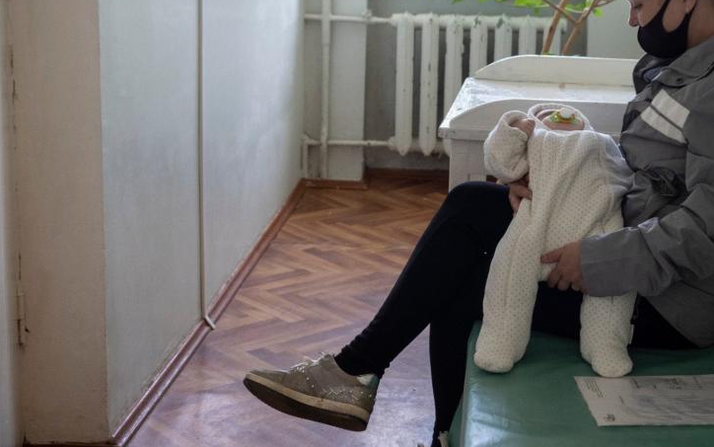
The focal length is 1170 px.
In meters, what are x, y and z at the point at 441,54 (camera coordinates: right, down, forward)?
(0.37, -0.74, 5.15)

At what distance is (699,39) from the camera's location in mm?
2119

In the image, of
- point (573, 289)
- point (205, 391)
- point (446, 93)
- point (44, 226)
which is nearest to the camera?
point (573, 289)

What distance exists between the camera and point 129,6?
261 centimetres

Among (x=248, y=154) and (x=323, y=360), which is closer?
(x=323, y=360)

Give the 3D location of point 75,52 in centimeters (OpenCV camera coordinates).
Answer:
(-57, -35, 242)

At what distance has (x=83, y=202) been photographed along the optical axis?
250 cm

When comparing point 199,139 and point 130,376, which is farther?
point 199,139

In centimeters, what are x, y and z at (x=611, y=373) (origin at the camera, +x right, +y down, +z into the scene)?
(42, 25, 192)

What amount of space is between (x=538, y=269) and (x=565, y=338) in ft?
0.54

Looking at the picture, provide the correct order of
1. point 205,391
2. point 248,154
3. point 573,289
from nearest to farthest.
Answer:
point 573,289, point 205,391, point 248,154

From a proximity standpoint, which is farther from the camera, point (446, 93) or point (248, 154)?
point (446, 93)

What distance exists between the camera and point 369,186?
17.2 ft

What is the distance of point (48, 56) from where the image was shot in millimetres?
2417

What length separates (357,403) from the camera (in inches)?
87.8

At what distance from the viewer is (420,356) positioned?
10.6 feet

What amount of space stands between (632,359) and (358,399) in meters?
0.53

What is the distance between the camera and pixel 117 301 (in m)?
2.65

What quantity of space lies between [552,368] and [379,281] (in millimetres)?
1952

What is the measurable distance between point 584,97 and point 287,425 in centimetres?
113

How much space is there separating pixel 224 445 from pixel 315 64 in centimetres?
277

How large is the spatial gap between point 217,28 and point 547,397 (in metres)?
1.95

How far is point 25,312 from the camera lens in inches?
101
